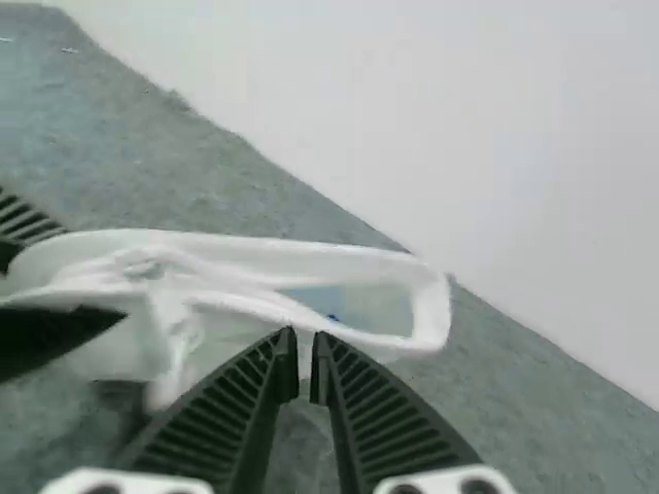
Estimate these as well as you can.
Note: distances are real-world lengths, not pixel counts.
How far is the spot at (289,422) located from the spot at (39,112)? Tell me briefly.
Roughly 38.7 centimeters in a straight line.
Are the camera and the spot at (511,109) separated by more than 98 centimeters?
nope
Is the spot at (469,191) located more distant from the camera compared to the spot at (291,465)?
yep
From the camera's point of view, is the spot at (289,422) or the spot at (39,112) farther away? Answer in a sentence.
The spot at (39,112) is more distant.
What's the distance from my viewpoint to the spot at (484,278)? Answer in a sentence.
Its depth is about 50.3 centimeters.
